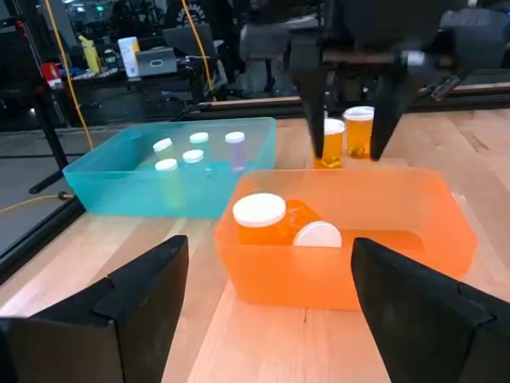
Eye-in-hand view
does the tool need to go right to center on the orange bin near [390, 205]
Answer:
Yes
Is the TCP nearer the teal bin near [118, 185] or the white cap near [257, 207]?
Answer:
The white cap
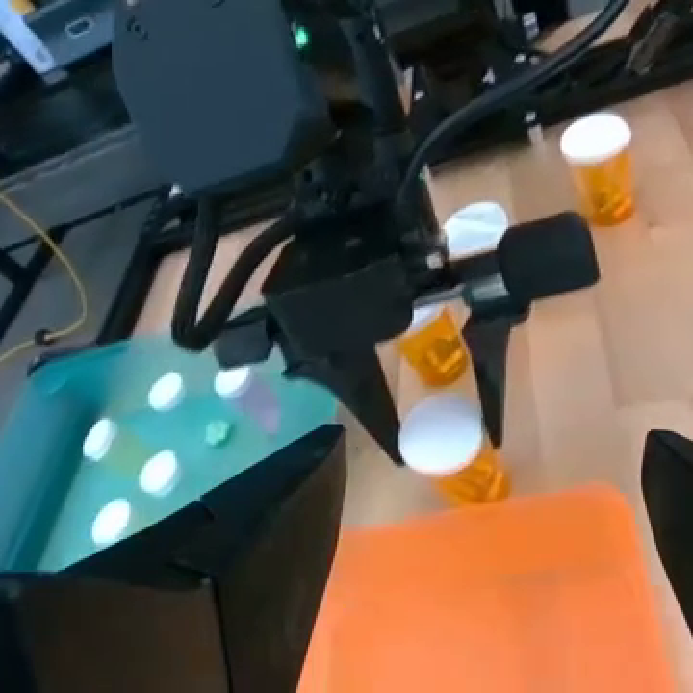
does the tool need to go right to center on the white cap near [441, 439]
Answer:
No
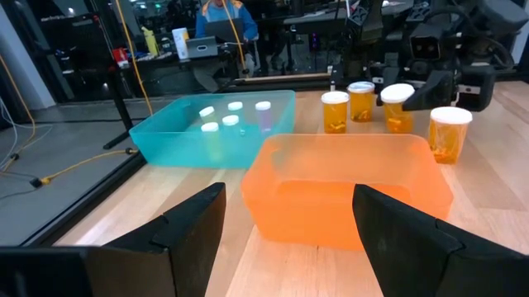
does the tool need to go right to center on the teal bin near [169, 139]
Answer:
No
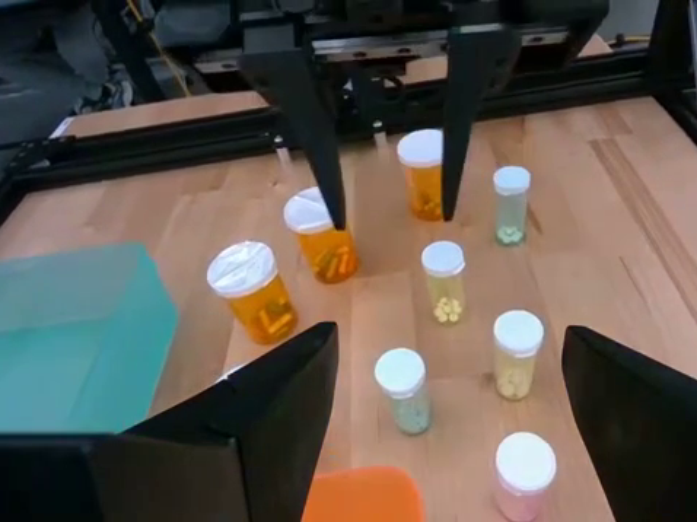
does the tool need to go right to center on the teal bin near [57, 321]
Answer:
No
